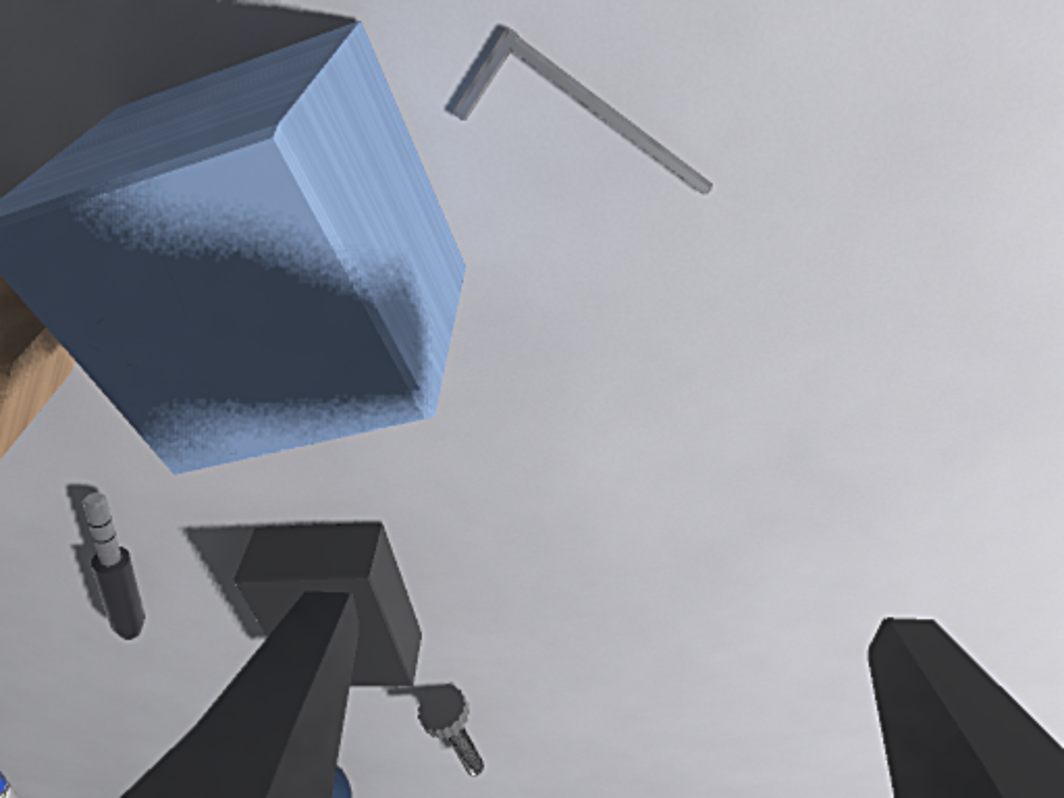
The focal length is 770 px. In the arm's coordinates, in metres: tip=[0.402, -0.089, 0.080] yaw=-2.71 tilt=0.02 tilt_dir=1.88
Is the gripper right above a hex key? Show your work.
Hex key: pixel (578, 94)
Where the gripper would land: (596, 234)
Gap right in the picture ≈ -0.006 m
Gap up in the picture ≈ 0.032 m
Picture right, in the arm's axes = (cos(yaw), sin(yaw)) = (cos(-2.71), sin(-2.71)) = (-0.908, -0.418)
Picture up, in the arm's axes = (-sin(yaw), cos(yaw)) = (0.418, -0.908)
Move = gap right × picture right + gap up × picture up = -0.006 × (-0.908, -0.418) + 0.032 × (0.418, -0.908) = (0.019, -0.027) m
New position = tip + move = (0.402, -0.089) + (0.019, -0.027) = (0.421, -0.116) m
Length of the move = √(0.019² + (-0.027)²) = 0.033 m
Lined up (within 0.02 m)? 0.033 ≥ 0.02, so no
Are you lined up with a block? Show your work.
Block: pixel (337, 568)
Where the gripper would land: (596, 234)
Gap right in the picture ≈ -0.070 m
Gap up in the picture ≈ -0.103 m
Picture right, in the arm's axes = (cos(yaw), sin(yaw)) = (cos(-2.71), sin(-2.71)) = (-0.908, -0.418)
Picture up, in the arm's axes = (-sin(yaw), cos(yaw)) = (0.418, -0.908)
Move = gap right × picture right + gap up × picture up = -0.070 × (-0.908, -0.418) + (-0.103) × (0.418, -0.908) = (0.021, 0.123) m
New position = tip + move = (0.402, -0.089) + (0.021, 0.123) = (0.423, 0.034) m
Length of the move = √(0.021² + 0.123²) = 0.125 m
Lined up (within 0.02 m)? 0.125 ≥ 0.02, so no
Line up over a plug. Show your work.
Plug: pixel (113, 572)
Where the gripper would land: (596, 234)
Gap right in the picture ≈ -0.146 m
Gap up in the picture ≈ -0.122 m
Picture right, in the arm's axes = (cos(yaw), sin(yaw)) = (cos(-2.71), sin(-2.71)) = (-0.908, -0.418)
Picture up, in the arm's axes = (-sin(yaw), cos(yaw)) = (0.418, -0.908)
Move = gap right × picture right + gap up × picture up = -0.146 × (-0.908, -0.418) + (-0.122) × (0.418, -0.908) = (0.082, 0.172) m
New position = tip + move = (0.402, -0.089) + (0.082, 0.172) = (0.484, 0.083) m
Length of the move = √(0.082² + 0.172²) = 0.191 m
Lined up to begin with (within 0.02 m)? 0.191 ≥ 0.02, so no
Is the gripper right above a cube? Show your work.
Cube: pixel (246, 258)
Where the gripper would land: (596, 234)
Gap right in the picture ≈ -0.057 m
Gap up in the picture ≈ 0.023 m (measured parallel to the ground, though from here the point appears below the landing spot)
Picture right, in the arm's axes = (cos(yaw), sin(yaw)) = (cos(-2.71), sin(-2.71)) = (-0.908, -0.418)
Picture up, in the arm's axes = (-sin(yaw), cos(yaw)) = (0.418, -0.908)
Move = gap right × picture right + gap up × picture up = -0.057 × (-0.908, -0.418) + 0.023 × (0.418, -0.908) = (0.061, 0.003) m
New position = tip + move = (0.402, -0.089) + (0.061, 0.003) = (0.463, -0.086) m
Length of the move = √(0.061² + 0.003²) = 0.061 m
Lined up (within 0.02 m)? 0.061 ≥ 0.02, so no
